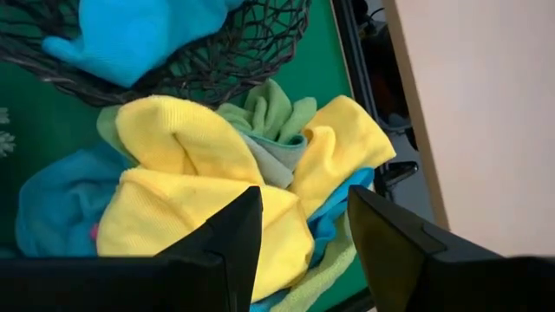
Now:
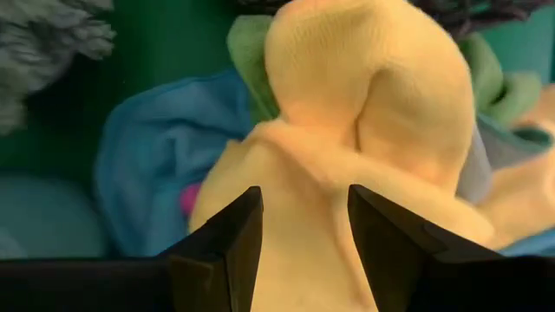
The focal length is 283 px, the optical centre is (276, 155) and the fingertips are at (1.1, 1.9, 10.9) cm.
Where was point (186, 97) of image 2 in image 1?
[79, 164]
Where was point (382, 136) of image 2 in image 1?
[204, 160]
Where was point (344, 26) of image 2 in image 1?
[149, 115]
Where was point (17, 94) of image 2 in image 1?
out of view
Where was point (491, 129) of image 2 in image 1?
[269, 143]
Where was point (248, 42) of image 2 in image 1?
[109, 126]
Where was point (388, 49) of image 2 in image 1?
[171, 123]
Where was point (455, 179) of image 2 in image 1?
[258, 175]
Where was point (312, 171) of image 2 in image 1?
[156, 192]
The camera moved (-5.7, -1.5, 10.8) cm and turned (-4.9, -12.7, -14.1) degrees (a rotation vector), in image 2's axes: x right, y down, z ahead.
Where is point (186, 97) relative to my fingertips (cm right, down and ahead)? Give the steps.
Same point in image 1: (79, 164)
Lens distortion: small, but the point shifts too little to triangulate reliably
Depth by eye ≈ 18.0 cm
Right of the camera = (x - centre x) × depth / focal length = (186 - 276) × 18.0 / 283 = -5.7 cm
Down from the camera = (y - centre y) × depth / focal length = (97 - 155) × 18.0 / 283 = -3.7 cm
Offset = (right, down, depth) - fingertips = (-5.7, -3.7, 18.0) - (1.1, 1.9, 10.9) = (-6.8, -5.6, 7.1) cm
If I closed now, would that point be between the fingertips? no
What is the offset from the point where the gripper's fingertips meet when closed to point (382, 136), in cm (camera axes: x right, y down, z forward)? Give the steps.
Same point in image 1: (204, 160)
Lens distortion: small
Corrected for the turn = (204, 160) rotated by (4.9, 12.7, 14.1) degrees = (271, 126)
Parallax in x = 271 - 382 = -111 px
Pixels from centre = 271 - 276 = -5 px
Depth = (focal length × move right - pixels from centre × move ahead) / parallax = (283 × (-5.7) - (-5) × 10.8) / (-111) = (-1613.1 - (-54)) / (-111) = -1559.1 / (-111) = 14.0 cm
Right of the camera = (x - centre x) × depth / focal length = (382 - 276) × 14.0 / 283 = 5.2 cm
Down from the camera = (y - centre y) × depth / focal length = (136 - 155) × 14.0 / 283 = -0.9 cm
Offset = (right, down, depth) - fingertips = (5.2, -0.9, 14.0) - (1.1, 1.9, 10.9) = (4.1, -2.8, 3.1) cm
If I closed now, would that point be between the fingertips? no
